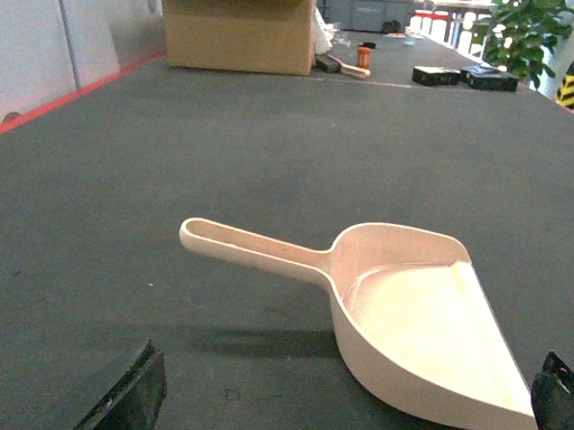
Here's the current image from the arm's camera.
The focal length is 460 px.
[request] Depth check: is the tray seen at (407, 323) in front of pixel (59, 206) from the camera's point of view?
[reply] Yep.
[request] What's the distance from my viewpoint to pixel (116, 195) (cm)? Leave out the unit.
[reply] 65.7
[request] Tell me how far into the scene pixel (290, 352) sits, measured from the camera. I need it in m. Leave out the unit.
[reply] 0.382
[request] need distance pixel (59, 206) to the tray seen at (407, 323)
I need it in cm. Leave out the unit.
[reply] 47.8
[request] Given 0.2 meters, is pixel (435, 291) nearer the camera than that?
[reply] Nope.
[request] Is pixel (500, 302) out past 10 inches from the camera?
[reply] Yep.
